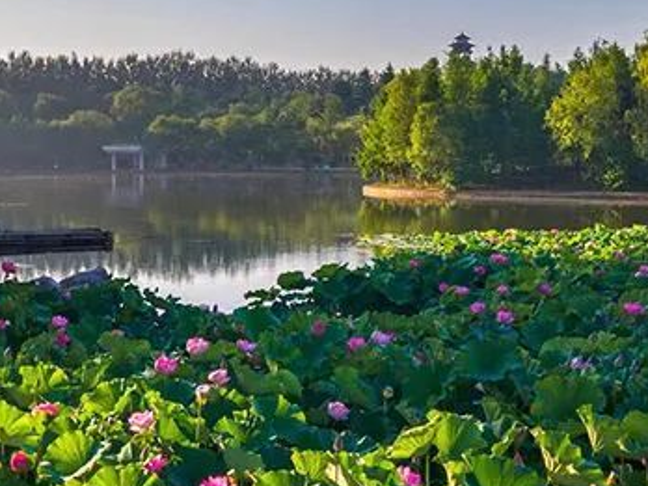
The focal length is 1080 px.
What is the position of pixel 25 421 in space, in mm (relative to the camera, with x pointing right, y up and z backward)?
(-907, -547, -3187)

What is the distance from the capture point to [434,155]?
64040mm

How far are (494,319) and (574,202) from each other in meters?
51.2

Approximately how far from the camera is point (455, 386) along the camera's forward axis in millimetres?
4411

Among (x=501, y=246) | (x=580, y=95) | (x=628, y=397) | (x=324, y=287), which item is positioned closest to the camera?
(x=628, y=397)

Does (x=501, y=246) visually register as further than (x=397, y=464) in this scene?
Yes

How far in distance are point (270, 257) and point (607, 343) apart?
22.0 m

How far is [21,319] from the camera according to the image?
6291 mm

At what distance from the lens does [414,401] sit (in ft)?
13.9

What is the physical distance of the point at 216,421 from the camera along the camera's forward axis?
3.50 metres

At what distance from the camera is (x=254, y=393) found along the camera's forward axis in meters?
3.96

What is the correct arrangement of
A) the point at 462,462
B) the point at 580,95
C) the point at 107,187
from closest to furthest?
the point at 462,462 < the point at 580,95 < the point at 107,187

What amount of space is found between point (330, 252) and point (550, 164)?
40500 millimetres

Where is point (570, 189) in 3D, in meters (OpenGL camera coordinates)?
(13.21, 2.91, -62.13)

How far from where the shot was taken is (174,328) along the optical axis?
6.47m

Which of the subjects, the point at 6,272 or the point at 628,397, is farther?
the point at 6,272

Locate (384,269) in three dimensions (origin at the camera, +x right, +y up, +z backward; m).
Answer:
(0.50, -0.23, -9.55)

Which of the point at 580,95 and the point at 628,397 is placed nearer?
the point at 628,397

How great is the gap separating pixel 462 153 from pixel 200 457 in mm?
61623

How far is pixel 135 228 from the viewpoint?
3577 centimetres

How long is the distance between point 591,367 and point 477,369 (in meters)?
0.49

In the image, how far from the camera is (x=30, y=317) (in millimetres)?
6414

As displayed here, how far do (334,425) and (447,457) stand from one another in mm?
1199
